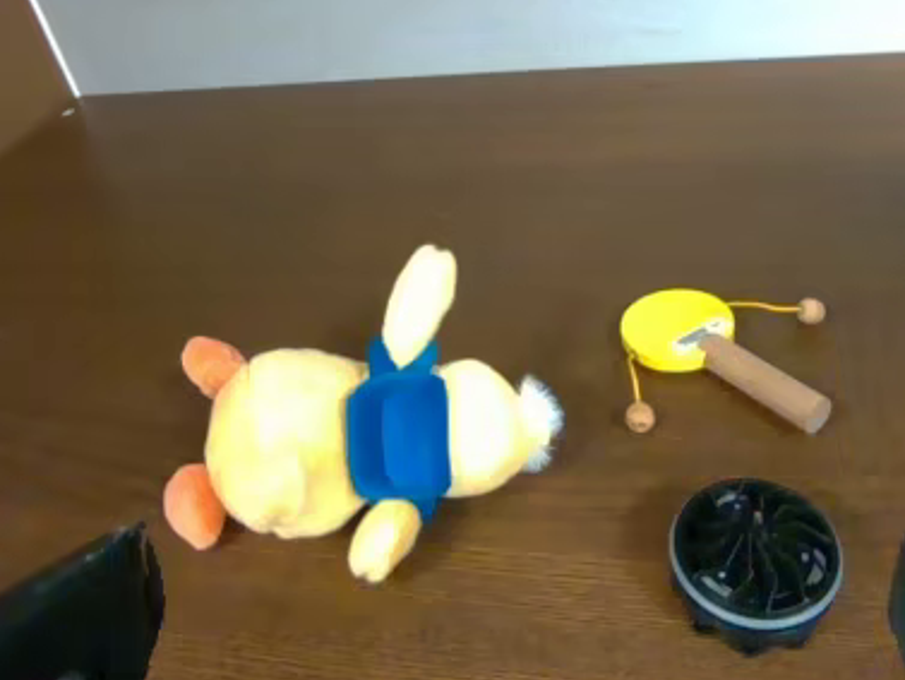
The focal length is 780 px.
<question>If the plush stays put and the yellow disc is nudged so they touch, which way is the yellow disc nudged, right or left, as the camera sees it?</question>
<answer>left</answer>
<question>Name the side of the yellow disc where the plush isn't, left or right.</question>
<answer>right</answer>
